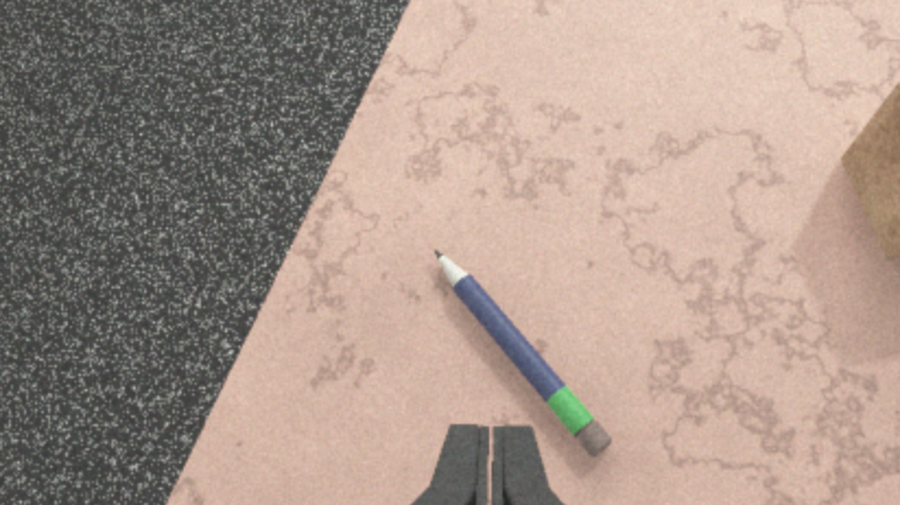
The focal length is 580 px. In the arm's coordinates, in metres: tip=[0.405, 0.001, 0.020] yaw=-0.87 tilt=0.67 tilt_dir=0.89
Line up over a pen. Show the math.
Pen: at (527, 359)
Where the gripper would land, going straight down: (522, 469)
Gap right in the image ~ 0.002 m
Gap up in the image ~ 0.035 m
Image right, in the arm's axes = (cos(yaw), sin(yaw)) = (cos(-0.87), sin(-0.87)) = (0.645, -0.764)
Image up, in the arm's axes = (-sin(yaw), cos(yaw)) = (0.764, 0.645)
Move = gap right * image right + gap up * image up = 0.002 * (0.645, -0.764) + 0.035 * (0.764, 0.645) = (0.028, 0.021) m
Goal = tip + move = (0.405, 0.001) + (0.028, 0.021) = (0.433, 0.022) m
Length of the move = sqrt(0.028**2 + 0.021**2) = 0.035 m
Lined up before moving (within 0.02 m)? 0.035 >= 0.02, so no
